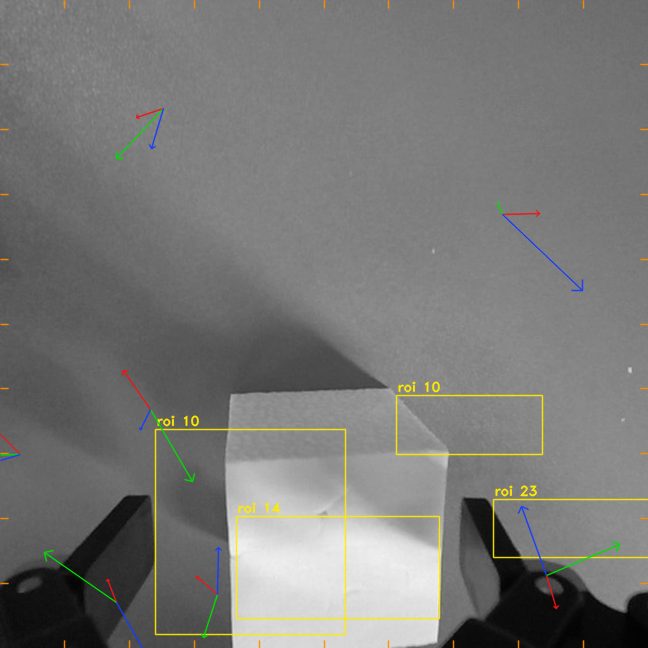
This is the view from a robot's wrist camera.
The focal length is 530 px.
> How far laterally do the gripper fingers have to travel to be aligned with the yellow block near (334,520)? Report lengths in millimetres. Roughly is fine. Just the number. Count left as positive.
-9
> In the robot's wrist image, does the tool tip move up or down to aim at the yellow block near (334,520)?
up
